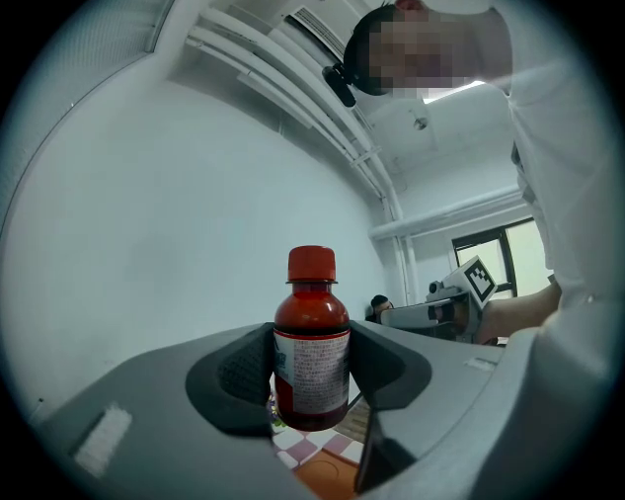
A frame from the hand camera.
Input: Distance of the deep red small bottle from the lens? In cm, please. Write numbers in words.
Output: Seven centimetres.
